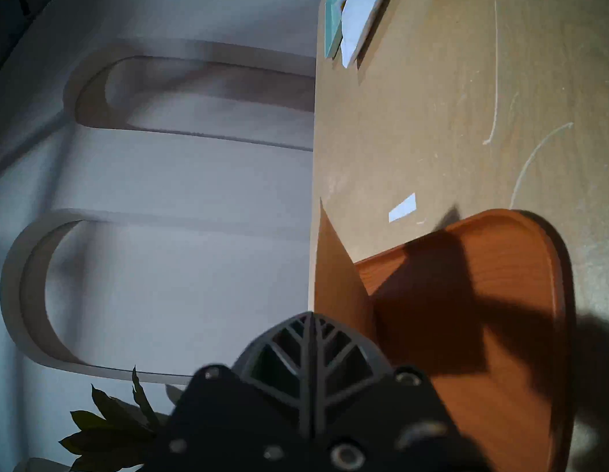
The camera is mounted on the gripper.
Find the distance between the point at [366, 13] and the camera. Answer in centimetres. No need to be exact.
About 31 centimetres
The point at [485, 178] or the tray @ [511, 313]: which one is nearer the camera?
The tray @ [511, 313]
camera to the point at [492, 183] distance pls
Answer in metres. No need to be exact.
About 0.14 metres
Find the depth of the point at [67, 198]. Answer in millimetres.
About 1330 millimetres
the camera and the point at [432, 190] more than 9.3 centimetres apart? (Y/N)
Y
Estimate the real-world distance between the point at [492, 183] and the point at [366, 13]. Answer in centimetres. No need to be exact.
About 30 centimetres
